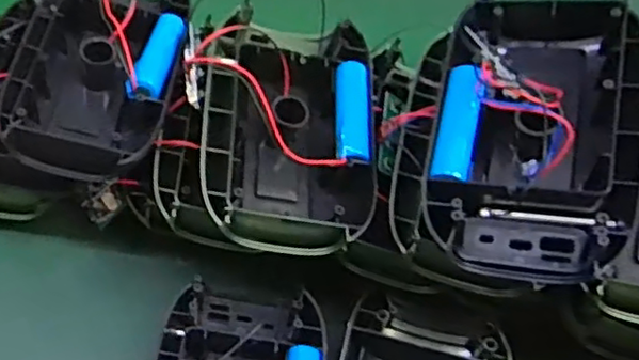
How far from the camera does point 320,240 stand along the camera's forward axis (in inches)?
15.12

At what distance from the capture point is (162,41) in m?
0.433

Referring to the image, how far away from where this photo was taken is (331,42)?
0.455m

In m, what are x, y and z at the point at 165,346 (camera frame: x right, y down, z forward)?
(-0.092, 0.099, 0.404)

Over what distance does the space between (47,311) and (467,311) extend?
0.269 metres

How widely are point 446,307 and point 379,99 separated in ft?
0.443

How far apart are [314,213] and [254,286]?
0.067m

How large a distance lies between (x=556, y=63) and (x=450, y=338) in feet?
0.563

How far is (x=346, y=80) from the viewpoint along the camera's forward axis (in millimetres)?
434

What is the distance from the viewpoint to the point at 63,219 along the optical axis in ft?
1.520

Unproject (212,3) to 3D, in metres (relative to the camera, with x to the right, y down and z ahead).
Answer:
(-0.157, -0.248, 1.013)

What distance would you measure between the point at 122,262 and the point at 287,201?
0.130 meters

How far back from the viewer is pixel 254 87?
0.383 m

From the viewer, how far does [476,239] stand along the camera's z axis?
376 millimetres

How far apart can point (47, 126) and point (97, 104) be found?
0.133 feet

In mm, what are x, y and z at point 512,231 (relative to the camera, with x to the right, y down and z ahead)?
(93, 27, 377)

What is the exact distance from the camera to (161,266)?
0.459m

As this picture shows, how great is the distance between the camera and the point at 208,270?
1.502 ft
